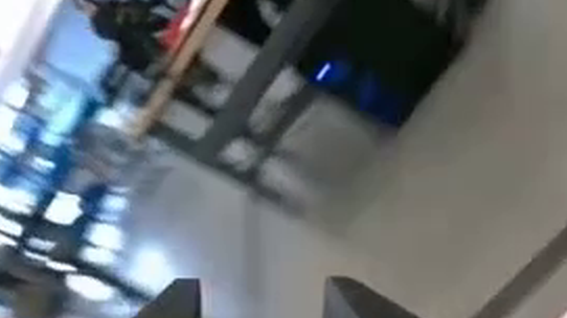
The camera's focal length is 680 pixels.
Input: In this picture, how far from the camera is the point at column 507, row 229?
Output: ~1.70 metres
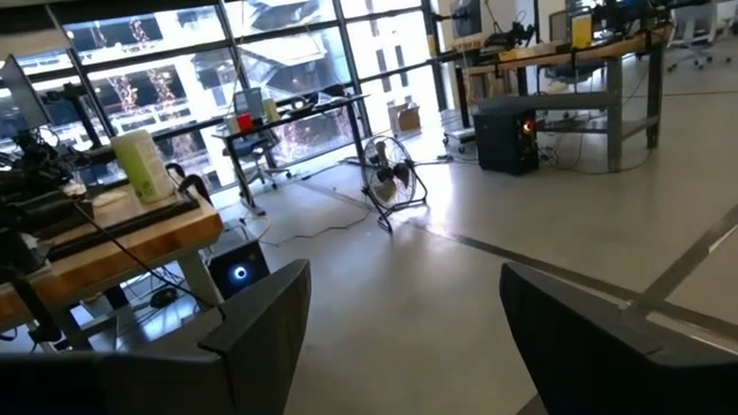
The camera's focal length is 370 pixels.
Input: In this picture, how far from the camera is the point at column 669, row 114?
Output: ~3.08 metres
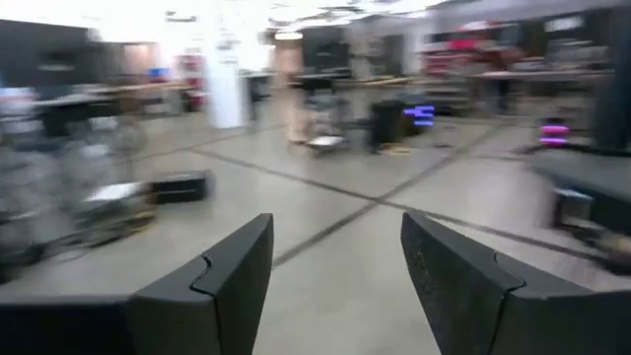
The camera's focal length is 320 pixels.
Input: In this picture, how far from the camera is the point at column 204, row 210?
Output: ~2.54 metres
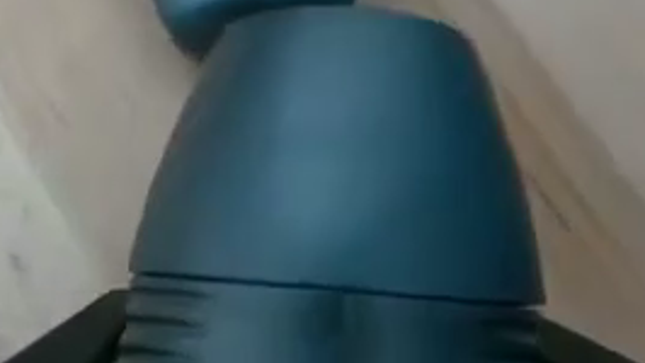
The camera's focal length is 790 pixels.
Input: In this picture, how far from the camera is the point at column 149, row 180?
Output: ~0.12 metres
